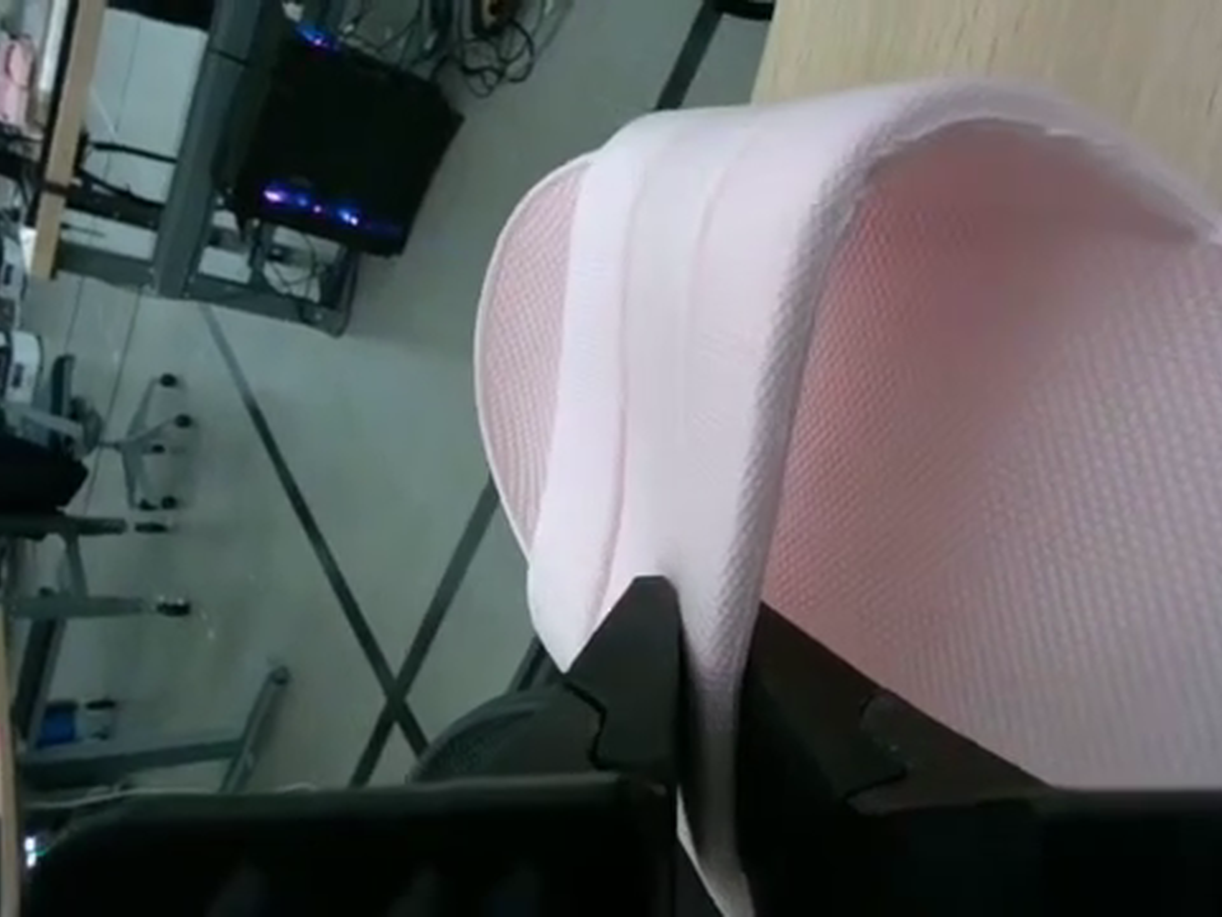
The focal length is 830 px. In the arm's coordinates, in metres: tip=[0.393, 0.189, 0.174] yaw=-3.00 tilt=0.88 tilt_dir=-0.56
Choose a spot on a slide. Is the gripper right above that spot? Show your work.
Slide: at (716, 762)
Where the gripper would land: (882, 608)
Gap right in the picture: about 0.014 m, after correcting for the viewing angle (in raw pixels, the point is left of the landing spot)
Gap up in the picture: about -0.015 m
Picture right, in the arm's axes = (cos(yaw), sin(yaw)) = (cos(-3.00), sin(-3.00)) = (-0.990, -0.141)
Picture up, in the arm's axes = (-sin(yaw), cos(yaw)) = (0.141, -0.990)
Move = gap right * picture right + gap up * picture up = 0.014 * (-0.990, -0.141) + (-0.015) * (0.141, -0.990) = (-0.016, 0.013) m
Goal = tip + move = (0.393, 0.189) + (-0.016, 0.013) = (0.377, 0.202) m
Length of the move = sqrt((-0.016)^2 + 0.013^2) = 0.021 m
Lined up (within 0.02 m)? 0.021 >= 0.02, so no
